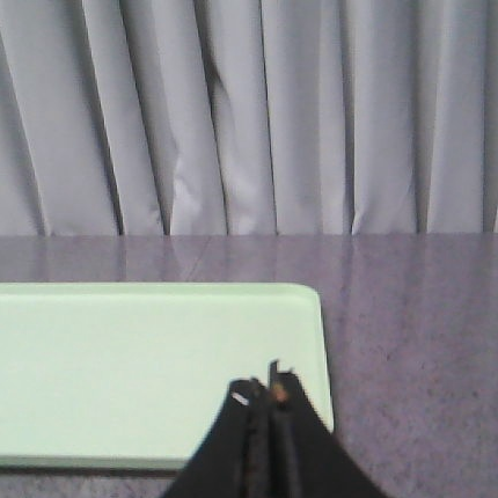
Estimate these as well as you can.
Give the distance from the end effector fingertips to the light-green rectangular plastic tray at pixel (x=38, y=375).
33.9 cm.

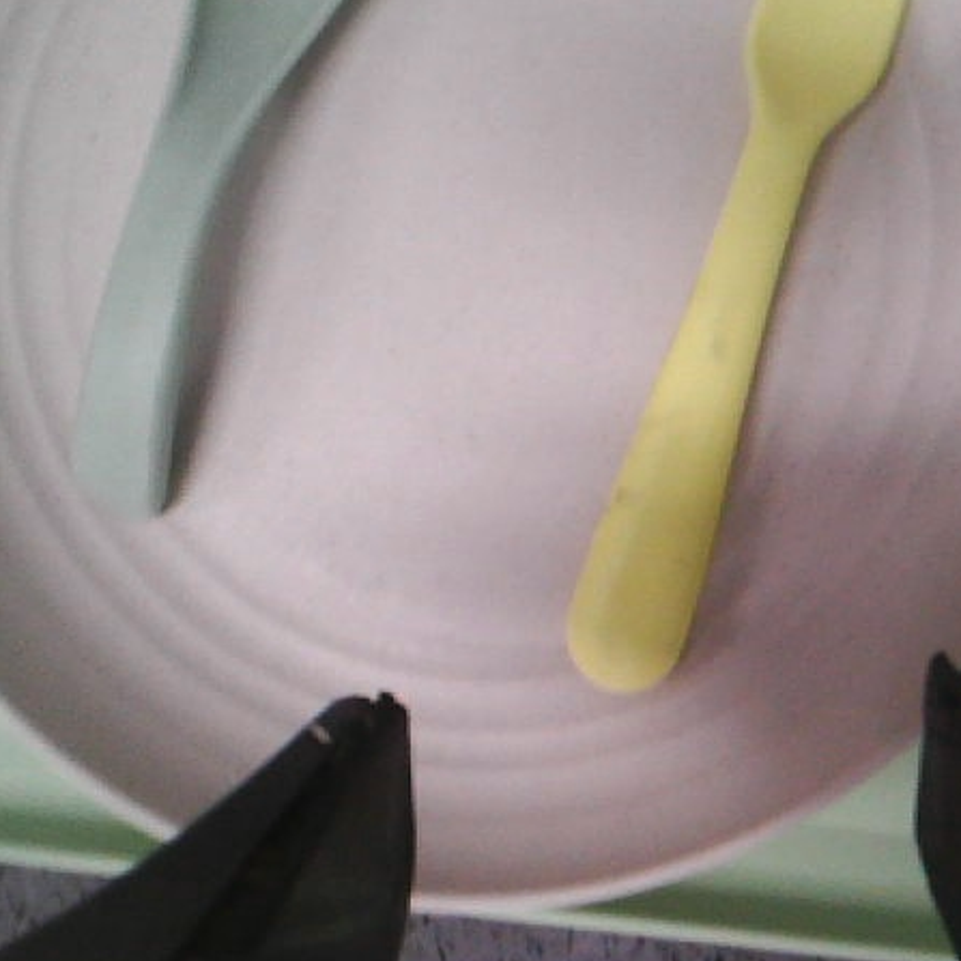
Give the distance from the end effector fingertips to the pale grey-green plastic spoon at pixel (x=250, y=31).
15.7 cm.

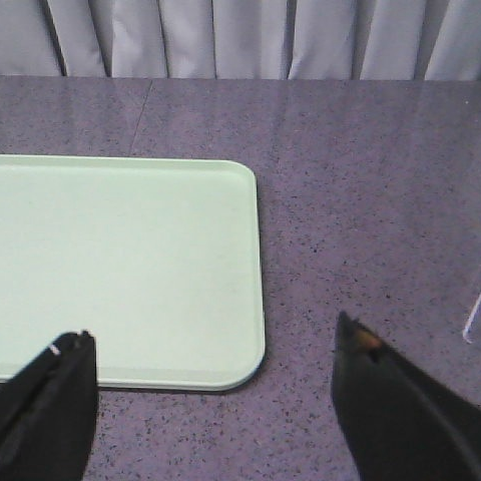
Give the distance from the end effector fingertips to the light-green rectangular plastic tray at pixel (x=12, y=251).
34.3 cm.

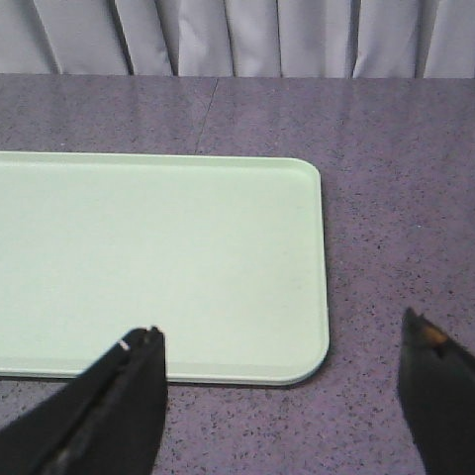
Give the distance from the end effector fingertips to the light-green rectangular plastic tray at pixel (x=82, y=247).
34.3 cm.

